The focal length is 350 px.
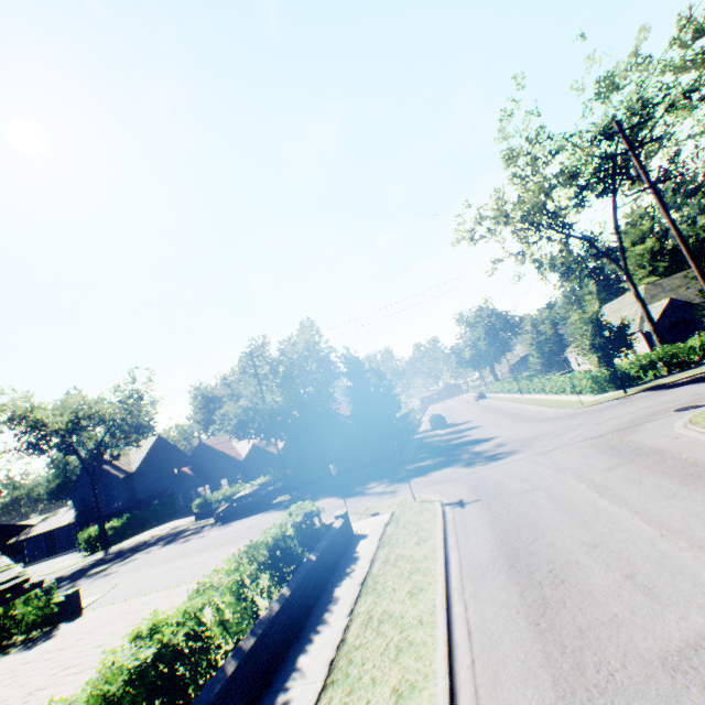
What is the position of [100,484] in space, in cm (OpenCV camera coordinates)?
(-3236, 1692, 4531)

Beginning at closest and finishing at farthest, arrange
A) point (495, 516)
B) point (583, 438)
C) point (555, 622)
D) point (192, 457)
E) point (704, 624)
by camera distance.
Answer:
1. point (704, 624)
2. point (555, 622)
3. point (495, 516)
4. point (583, 438)
5. point (192, 457)

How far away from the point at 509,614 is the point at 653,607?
211cm

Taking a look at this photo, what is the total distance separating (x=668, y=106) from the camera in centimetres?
2378

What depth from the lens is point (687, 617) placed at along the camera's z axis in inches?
191

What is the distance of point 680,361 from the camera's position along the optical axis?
80.0ft

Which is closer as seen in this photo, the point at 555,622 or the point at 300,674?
the point at 555,622

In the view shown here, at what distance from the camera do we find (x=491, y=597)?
6.78 metres

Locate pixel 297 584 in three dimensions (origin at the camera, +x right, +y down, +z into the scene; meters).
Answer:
(-1.32, 5.63, 8.55)

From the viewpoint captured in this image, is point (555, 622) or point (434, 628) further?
point (434, 628)

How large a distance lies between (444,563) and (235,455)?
38376mm

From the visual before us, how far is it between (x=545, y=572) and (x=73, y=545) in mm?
60779

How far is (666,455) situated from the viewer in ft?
35.2

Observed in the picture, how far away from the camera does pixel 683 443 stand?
1127cm

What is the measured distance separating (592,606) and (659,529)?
2797 mm

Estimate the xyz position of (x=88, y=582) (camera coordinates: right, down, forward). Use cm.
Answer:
(-1608, 1400, 2148)

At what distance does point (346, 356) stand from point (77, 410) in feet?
103

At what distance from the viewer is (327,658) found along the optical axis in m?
6.46

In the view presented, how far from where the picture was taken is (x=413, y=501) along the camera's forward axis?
14.6 meters

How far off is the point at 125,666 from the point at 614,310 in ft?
175

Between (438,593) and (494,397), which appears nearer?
(438,593)

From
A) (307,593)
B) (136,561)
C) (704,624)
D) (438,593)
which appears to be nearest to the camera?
(704,624)

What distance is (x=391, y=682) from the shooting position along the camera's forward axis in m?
5.37
